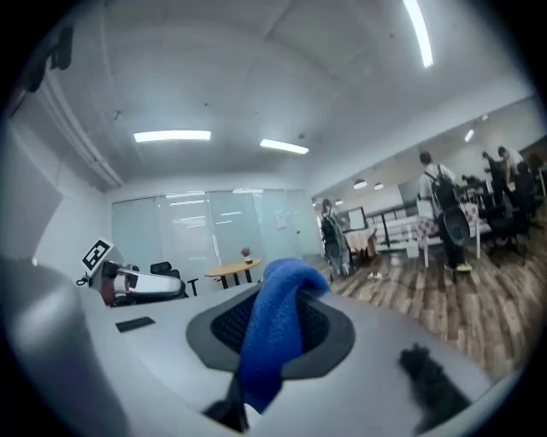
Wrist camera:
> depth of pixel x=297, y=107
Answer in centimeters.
approx. 235.0cm
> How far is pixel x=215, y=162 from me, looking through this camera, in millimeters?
approx. 2981mm
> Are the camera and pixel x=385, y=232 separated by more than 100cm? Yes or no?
yes
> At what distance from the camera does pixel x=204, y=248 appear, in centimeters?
approx. 246.9cm
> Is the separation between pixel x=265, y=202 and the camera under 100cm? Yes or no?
no
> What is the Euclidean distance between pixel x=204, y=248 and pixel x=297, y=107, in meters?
approx. 3.720m
